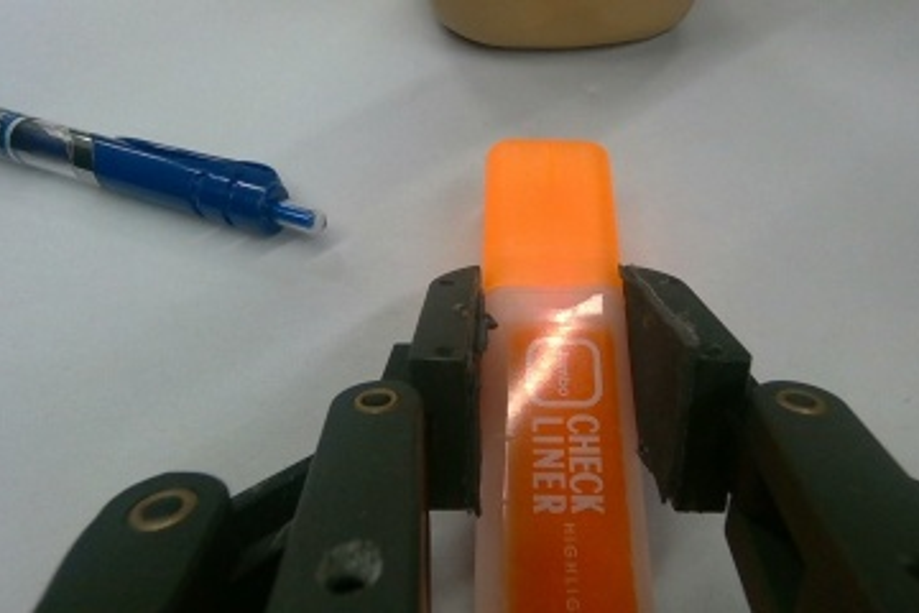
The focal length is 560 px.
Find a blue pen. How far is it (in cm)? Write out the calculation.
Pixel: (146, 172)
Opposite edges: (129, 194), (145, 141)
Span in the image = √((145 − 129)² + (194 − 141)²) = 55 px
Actual span ≈ 1.3 cm
Distance from the camera = focal length × actual span ÷ span in the image = 560 × 1.3 ÷ 55 = 13.2 cm
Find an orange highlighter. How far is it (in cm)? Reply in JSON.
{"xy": [552, 320], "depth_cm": 8.4}
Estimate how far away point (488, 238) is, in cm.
9.3
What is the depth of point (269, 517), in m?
0.07
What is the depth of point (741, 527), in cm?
7.0
